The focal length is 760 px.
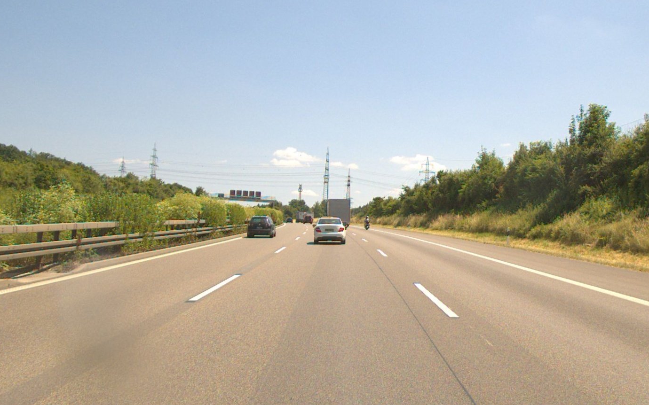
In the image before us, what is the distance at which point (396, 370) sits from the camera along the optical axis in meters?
7.60

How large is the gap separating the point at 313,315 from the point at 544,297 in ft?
17.6

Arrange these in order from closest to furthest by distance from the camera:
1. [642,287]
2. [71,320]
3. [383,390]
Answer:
[383,390] → [71,320] → [642,287]

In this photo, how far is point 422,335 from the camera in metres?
9.83

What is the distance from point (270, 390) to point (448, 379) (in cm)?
171

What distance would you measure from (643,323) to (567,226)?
106 ft

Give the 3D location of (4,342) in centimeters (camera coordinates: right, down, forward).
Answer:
(-379, 160, 932)

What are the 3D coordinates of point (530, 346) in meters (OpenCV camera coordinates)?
(2.47, 1.66, 8.93)

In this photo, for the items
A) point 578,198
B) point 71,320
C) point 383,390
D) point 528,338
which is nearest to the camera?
point 383,390

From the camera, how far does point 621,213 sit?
38.0 metres

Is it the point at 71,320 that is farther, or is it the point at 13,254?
the point at 13,254

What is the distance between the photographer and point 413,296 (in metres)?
14.6

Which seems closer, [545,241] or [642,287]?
[642,287]

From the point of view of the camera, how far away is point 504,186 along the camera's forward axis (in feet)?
231

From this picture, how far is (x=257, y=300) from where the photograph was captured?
13.8m

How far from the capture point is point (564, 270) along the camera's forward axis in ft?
74.2

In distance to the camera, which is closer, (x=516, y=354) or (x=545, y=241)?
(x=516, y=354)

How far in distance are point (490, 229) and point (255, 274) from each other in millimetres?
45145

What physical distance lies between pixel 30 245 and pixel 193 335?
10.2 meters

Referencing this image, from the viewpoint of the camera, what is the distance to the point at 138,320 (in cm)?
1119

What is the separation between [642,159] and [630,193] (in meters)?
3.72

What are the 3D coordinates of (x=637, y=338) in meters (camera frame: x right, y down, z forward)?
(4.07, 1.68, 9.57)

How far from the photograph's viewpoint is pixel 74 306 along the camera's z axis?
42.3ft
